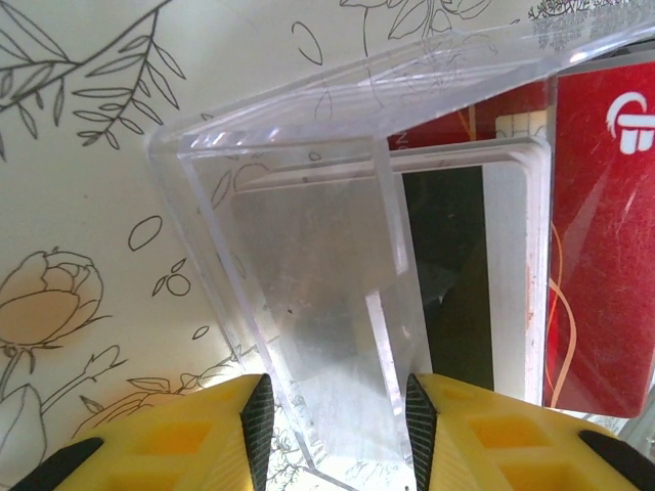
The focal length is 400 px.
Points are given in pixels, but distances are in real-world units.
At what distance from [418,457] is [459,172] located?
0.191ft

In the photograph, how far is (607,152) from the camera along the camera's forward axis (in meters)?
0.075

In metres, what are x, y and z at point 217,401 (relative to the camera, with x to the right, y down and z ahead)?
(-0.022, 0.029, 0.075)

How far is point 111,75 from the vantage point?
0.229 feet

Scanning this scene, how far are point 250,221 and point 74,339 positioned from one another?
4.1cm

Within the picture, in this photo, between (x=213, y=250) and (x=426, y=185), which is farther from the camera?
(x=213, y=250)

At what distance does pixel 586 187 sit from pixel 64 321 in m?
0.105

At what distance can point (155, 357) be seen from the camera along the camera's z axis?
0.289 feet

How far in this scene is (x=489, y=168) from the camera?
0.064 meters

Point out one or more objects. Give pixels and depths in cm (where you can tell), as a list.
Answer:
- red card [604,234]: 8.1 cm
- clear box [307,256]

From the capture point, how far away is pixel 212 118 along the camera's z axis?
8.2cm

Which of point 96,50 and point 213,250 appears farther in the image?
point 213,250

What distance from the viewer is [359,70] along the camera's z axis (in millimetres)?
101

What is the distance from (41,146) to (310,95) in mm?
54

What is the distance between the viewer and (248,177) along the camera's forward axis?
7.9 cm

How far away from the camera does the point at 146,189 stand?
78 millimetres

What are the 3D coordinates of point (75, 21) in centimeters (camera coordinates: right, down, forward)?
(-4.2, -3.7, 6.5)
